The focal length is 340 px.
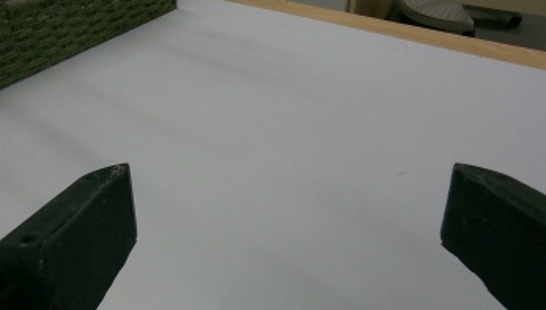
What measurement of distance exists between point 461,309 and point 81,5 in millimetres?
474

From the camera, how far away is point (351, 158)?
27.3cm

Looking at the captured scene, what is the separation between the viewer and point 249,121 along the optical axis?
0.309m

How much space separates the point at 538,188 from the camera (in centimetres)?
24.6

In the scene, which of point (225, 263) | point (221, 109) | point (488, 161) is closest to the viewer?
point (225, 263)

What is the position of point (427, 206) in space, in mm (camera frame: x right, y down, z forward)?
(104, 35, 236)

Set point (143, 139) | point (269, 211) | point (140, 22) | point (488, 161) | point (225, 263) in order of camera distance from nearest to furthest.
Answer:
point (225, 263)
point (269, 211)
point (488, 161)
point (143, 139)
point (140, 22)

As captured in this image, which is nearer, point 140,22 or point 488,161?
point 488,161

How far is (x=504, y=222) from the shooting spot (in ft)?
0.256

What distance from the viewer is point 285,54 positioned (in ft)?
1.314

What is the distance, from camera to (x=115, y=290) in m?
0.196

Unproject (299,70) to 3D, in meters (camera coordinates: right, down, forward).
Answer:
(0.029, -0.092, 0.374)

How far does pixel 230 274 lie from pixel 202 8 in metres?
0.436

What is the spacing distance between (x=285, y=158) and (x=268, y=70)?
0.461 ft

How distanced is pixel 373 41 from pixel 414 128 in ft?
0.538

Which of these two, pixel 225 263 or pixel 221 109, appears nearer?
pixel 225 263

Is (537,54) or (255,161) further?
(537,54)

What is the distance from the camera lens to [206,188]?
0.253 meters

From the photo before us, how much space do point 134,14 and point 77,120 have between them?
21.5 cm

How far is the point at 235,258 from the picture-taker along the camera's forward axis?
211 mm

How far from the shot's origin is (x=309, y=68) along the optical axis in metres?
0.375

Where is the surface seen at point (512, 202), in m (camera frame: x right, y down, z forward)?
(0.052, 0.010, 0.077)

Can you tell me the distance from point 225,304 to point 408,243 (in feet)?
0.386
